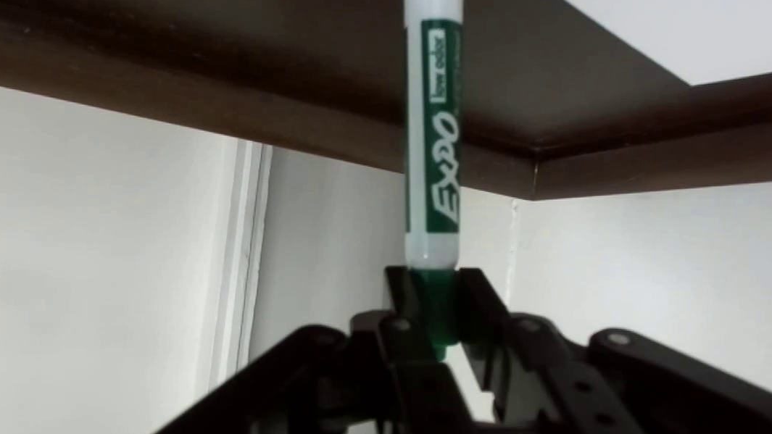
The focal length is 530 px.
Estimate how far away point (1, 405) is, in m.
1.049
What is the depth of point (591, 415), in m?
0.089
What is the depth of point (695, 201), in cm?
33.9
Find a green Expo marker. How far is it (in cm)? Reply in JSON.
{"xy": [426, 209], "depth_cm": 16.1}
